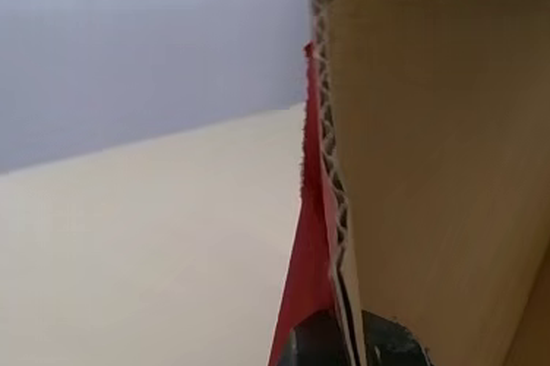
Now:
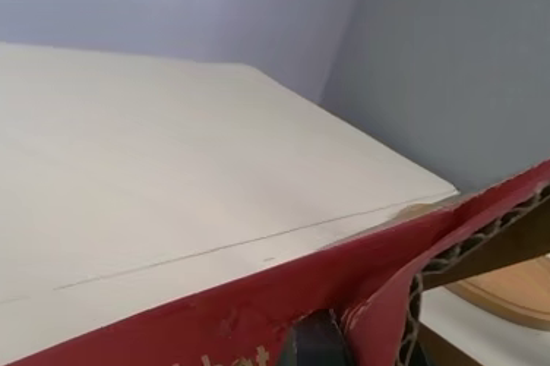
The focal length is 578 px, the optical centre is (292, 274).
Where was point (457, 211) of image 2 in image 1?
on the gripper
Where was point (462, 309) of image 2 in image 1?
out of view
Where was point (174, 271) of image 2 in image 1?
out of view
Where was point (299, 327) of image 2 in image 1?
on the gripper
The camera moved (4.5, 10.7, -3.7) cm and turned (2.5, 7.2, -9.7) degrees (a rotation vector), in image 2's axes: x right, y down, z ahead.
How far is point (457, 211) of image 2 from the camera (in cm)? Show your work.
Match in image 1: it moves with the camera, so can't triangulate
Estimated depth ≈ 8.5 cm
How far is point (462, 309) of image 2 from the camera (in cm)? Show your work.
Match in image 1: out of view, so can't triangulate
Estimated depth ≈ 45.4 cm
